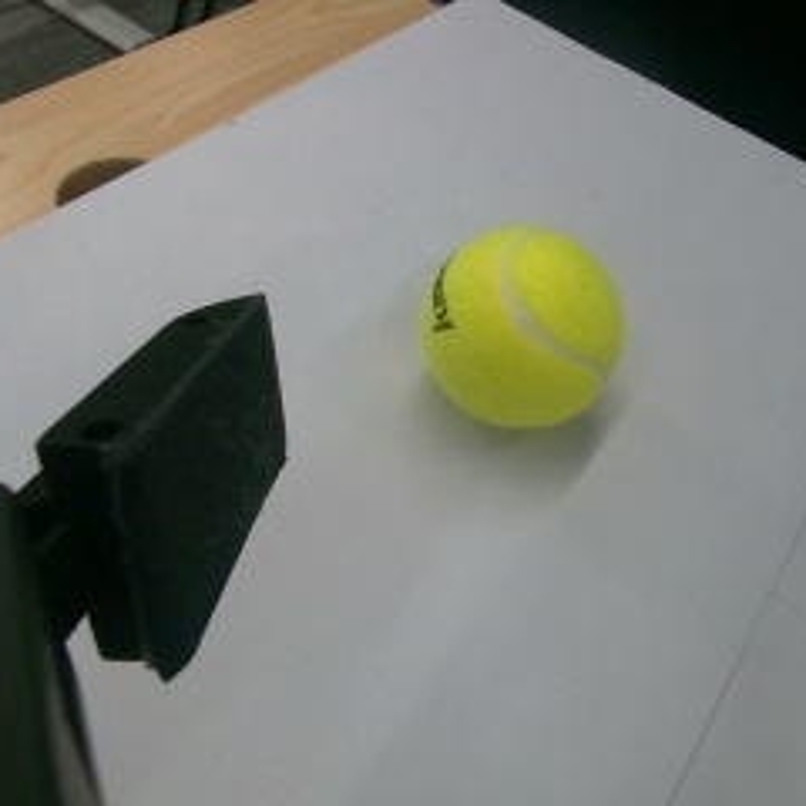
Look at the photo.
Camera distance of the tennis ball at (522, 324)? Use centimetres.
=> 21.4
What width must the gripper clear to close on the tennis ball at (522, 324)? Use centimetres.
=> 6.1
